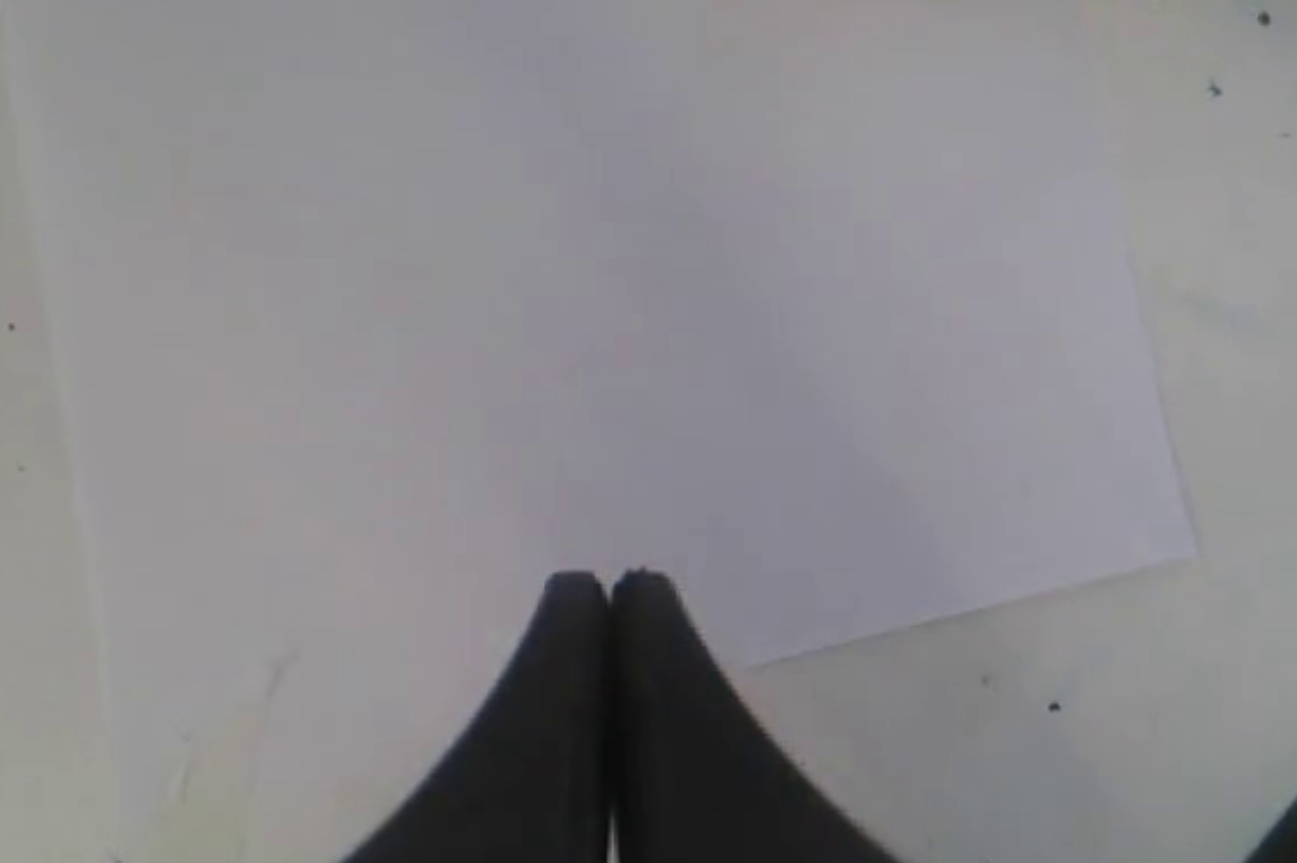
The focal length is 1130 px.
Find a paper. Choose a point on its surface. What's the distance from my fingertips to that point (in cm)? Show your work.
Where the fingertips would meet: at (606, 658), depth ≈ 12.0 cm
Paper: at (499, 238), depth ≈ 29.4 cm
Forward = object depth - fingertip depth = 29.4 - 12.0 = 17.4 cm
Right of the fingertips ≈ -2.5 cm
Down from the fingertips ≈ -6.2 cm
Straight-line distance = sqrt(forward^2 + right^2 + down^2) = sqrt(17.4^2 + (-2.5)^2 + (-6.2)^2) = 18.6 cm
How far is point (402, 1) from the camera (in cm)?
29.5
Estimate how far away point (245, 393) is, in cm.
27.5
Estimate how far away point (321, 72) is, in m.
0.29
